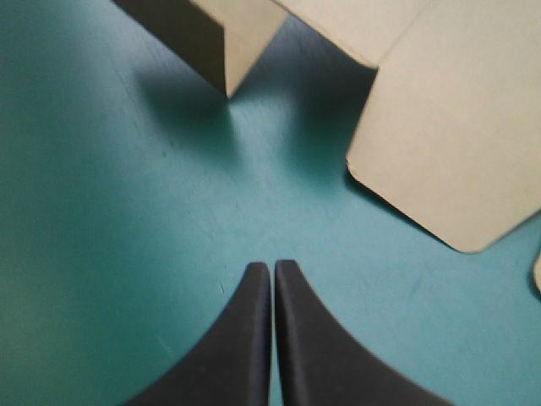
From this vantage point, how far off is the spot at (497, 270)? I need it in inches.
12.5 in
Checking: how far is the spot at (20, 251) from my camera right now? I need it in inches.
13.7 in
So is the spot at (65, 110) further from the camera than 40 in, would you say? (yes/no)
No
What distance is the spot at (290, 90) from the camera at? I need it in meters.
0.430 m
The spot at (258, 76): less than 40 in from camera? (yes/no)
Yes
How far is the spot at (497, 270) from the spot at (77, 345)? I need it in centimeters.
31.5 cm
